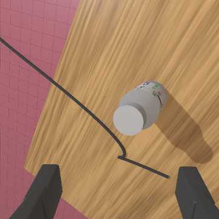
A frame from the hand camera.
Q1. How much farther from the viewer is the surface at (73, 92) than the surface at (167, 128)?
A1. Approx. 47 mm.

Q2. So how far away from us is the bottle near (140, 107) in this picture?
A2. Approx. 187 mm.

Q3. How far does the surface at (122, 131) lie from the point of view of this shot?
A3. Approx. 193 mm.

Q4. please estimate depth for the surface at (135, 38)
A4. Approx. 267 mm.

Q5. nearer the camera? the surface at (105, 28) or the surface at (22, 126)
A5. The surface at (105, 28).

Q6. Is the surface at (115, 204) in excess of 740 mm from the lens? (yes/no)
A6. No.

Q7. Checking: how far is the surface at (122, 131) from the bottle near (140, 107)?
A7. Approx. 28 mm.

